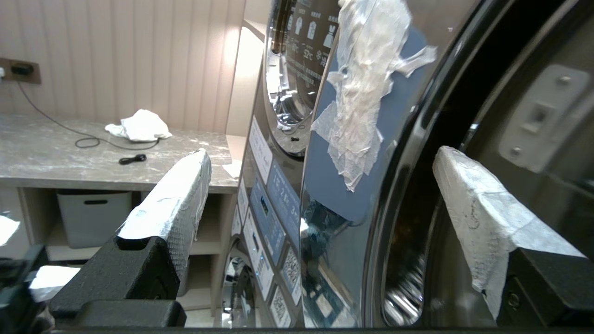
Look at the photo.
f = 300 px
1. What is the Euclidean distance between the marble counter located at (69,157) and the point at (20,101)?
45.6 cm.
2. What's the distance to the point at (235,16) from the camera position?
141.0 cm.
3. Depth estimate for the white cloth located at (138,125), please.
140.1 cm.
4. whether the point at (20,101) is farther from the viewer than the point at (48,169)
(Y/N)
Y.
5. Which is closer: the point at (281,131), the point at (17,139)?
The point at (281,131).
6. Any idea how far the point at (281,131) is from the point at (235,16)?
98.6 cm.
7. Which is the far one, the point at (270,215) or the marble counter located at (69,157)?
The marble counter located at (69,157).
